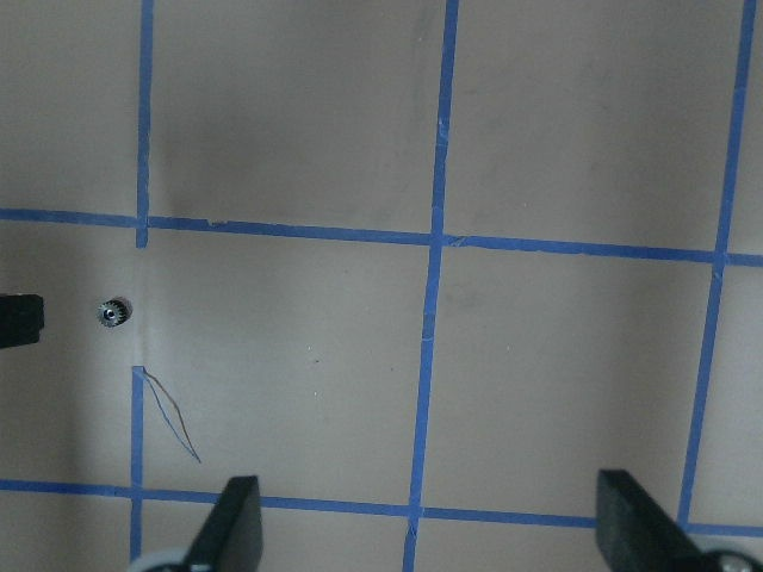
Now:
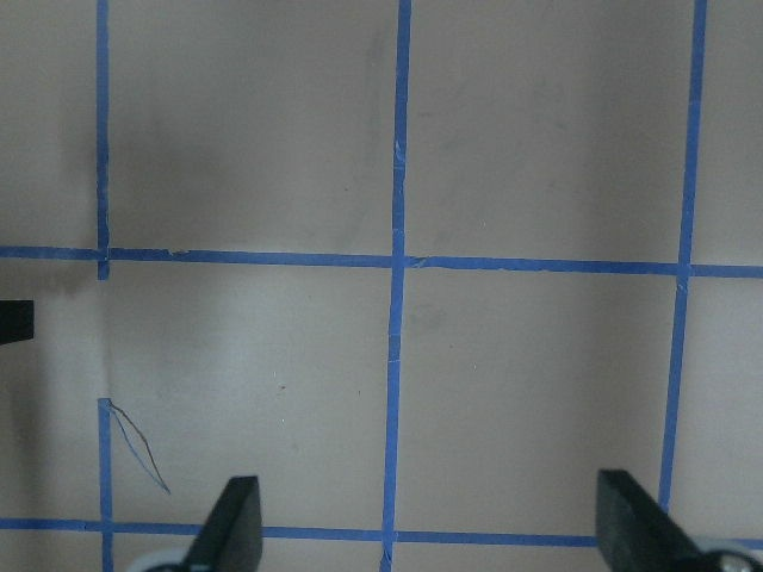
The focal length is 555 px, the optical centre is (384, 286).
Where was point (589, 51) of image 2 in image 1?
[637, 35]
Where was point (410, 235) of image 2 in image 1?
[450, 213]
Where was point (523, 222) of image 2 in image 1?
[563, 204]
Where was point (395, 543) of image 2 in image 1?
[420, 519]
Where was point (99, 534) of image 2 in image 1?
[128, 500]
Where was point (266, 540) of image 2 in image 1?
[294, 513]
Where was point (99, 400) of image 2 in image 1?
[133, 368]
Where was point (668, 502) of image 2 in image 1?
[692, 487]
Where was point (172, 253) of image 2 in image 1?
[211, 223]
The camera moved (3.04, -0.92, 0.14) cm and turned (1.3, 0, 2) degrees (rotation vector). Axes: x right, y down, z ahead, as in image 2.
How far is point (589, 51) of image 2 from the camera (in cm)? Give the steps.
Match in image 1: (637, 35)
Lens distortion: small
With the camera's turn undone = (637, 35) rotated by (-1.3, 0, -2) degrees = (626, 41)
Parallax in x = 626 − 589 = 37 px
Pixels from centre = 626 − 384 = 242 px
Depth = (focal length × move right − pixels from centre × move ahead) ÷ parallax = (555 × 3.04 − 242 × 0.14) ÷ 37 = (1687.2 − 33.88) ÷ 37 = 1653.32 ÷ 37 = 44.7 cm
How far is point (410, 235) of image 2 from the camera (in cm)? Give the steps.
Match in image 1: (450, 213)
Lens distortion: small
With the camera's turn undone = (450, 213) rotated by (-1.3, 0, -2) degrees = (447, 224)
Parallax in x = 447 − 410 = 37 px
Pixels from centre = 447 − 384 = 63 px
Depth = (focal length × move right − pixels from centre × move ahead) ÷ parallax = (555 × 3.04 − 63 × 0.14) ÷ 37 = (1687.2 − 8.82) ÷ 37 = 1678.38 ÷ 37 = 45.4 cm
